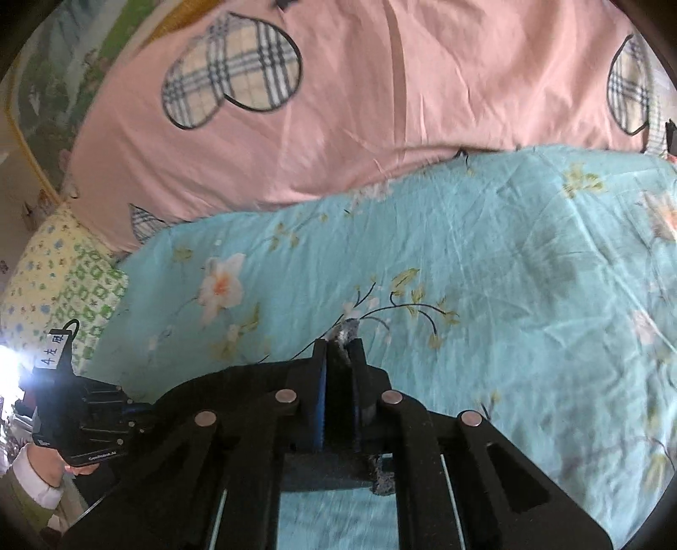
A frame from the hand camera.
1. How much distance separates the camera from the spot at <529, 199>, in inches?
The depth is 7.4 in.
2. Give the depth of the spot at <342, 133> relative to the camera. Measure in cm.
Maybe 27.3 cm.
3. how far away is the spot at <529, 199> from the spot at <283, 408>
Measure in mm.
258 mm
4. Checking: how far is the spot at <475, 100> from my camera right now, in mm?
Maybe 197 mm.
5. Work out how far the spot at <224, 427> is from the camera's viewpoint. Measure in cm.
The camera is 6.9 cm from the spot at <224, 427>.
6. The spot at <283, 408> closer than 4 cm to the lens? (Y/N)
N.
